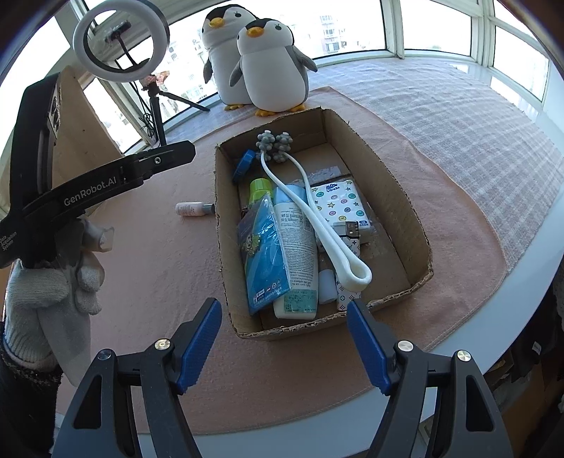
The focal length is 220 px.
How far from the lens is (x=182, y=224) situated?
313 millimetres

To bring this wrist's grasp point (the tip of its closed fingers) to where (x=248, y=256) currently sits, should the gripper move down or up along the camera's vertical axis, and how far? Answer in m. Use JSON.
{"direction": "up", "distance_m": 0.025}

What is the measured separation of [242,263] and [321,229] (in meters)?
0.09

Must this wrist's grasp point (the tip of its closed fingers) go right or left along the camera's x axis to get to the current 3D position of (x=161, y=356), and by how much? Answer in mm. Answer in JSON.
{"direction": "left", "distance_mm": 44}

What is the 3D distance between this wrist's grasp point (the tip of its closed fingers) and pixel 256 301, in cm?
6.5

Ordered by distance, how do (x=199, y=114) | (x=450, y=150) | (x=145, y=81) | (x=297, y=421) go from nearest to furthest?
1. (x=297, y=421)
2. (x=450, y=150)
3. (x=145, y=81)
4. (x=199, y=114)

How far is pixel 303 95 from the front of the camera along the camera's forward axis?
0.36 metres

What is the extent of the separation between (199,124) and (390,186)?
1.686 feet

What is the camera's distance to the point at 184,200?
1.113 feet

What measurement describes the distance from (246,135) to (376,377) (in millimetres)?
307

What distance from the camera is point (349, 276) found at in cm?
15.2

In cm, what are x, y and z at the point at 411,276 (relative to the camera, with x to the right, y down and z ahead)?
(12.4, 3.1, 18.3)

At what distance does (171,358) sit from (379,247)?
209mm

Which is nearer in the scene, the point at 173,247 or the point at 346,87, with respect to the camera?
the point at 173,247

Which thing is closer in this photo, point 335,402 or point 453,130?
point 335,402

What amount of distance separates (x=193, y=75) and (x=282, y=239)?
1.937 ft

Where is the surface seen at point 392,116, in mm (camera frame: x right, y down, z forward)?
(206, -243, 321)

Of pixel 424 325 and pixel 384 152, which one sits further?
pixel 384 152

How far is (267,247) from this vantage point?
7.68 inches

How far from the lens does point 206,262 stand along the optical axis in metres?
0.27

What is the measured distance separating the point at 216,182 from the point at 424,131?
0.35 metres

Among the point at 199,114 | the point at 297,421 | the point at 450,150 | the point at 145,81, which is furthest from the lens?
the point at 199,114

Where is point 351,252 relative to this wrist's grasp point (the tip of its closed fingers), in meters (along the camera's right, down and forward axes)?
(0.054, -0.030, 0.039)

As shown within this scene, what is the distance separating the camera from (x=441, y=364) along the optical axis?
5.8cm

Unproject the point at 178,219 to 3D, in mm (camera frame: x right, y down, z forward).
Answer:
(-169, -41, 322)

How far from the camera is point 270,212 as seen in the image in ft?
0.69

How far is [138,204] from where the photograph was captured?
387 mm
